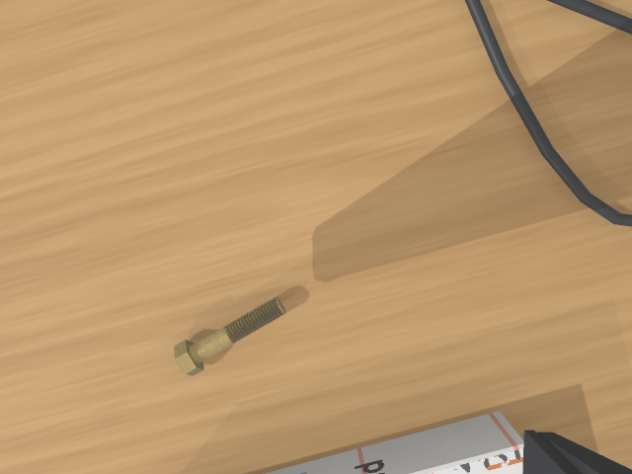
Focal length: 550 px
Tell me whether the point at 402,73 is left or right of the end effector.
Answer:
Right.
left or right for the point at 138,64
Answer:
Left.
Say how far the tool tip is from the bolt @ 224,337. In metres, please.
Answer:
Roughly 0.060 metres.
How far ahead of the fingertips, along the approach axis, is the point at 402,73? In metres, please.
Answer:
Roughly 0.063 metres.
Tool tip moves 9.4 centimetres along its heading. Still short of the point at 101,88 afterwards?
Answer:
No.
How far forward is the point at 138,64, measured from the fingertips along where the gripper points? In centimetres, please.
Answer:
Roughly 6.5 centimetres.
